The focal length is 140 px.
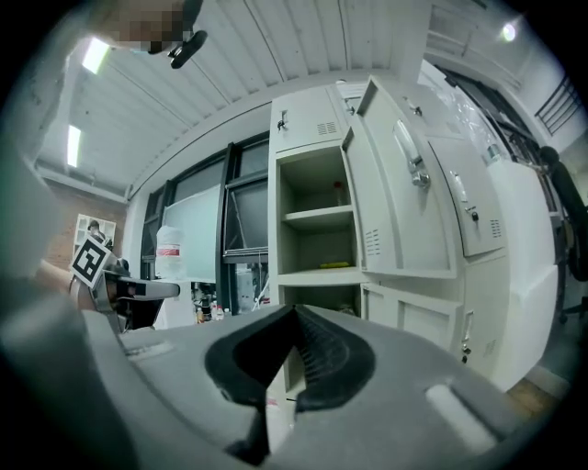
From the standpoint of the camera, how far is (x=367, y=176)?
0.310m

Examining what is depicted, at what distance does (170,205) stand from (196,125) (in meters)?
1.549

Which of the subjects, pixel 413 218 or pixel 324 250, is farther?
pixel 324 250

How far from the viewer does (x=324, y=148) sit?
448mm

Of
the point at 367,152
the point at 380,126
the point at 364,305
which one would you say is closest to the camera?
the point at 380,126

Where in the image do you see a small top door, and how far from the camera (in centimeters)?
[302, 120], 49.6 centimeters

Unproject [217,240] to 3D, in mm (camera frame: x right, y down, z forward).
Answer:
(-824, 49, 1385)

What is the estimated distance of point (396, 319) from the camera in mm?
203

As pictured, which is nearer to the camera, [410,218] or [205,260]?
[410,218]

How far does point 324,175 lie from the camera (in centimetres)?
64.3

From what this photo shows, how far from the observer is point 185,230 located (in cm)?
176.3

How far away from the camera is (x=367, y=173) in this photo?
0.314 metres

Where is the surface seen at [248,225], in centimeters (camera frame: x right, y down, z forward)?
(-51.1, -11.5, 151.9)

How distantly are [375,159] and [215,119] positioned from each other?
7.153 ft

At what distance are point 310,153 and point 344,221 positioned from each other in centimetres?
32.6

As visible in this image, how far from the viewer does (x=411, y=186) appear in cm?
18.6

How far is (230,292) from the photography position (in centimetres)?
140.6

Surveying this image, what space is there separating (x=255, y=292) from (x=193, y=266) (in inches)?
37.57

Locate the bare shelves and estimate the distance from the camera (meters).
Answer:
(317,216), 0.487 meters
